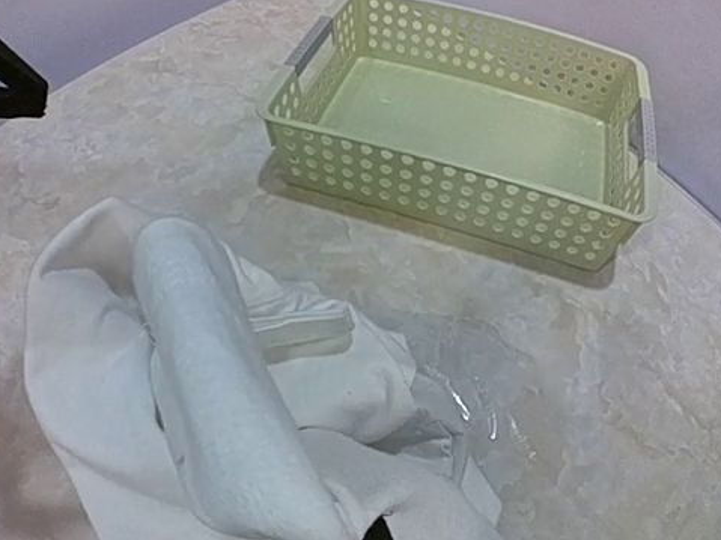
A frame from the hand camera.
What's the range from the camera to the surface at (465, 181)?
approximately 34.2 cm
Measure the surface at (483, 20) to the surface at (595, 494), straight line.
approximately 40.8 cm
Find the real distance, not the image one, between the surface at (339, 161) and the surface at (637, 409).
approximately 28.3 cm
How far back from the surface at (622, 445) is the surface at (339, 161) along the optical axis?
approximately 6.3 cm
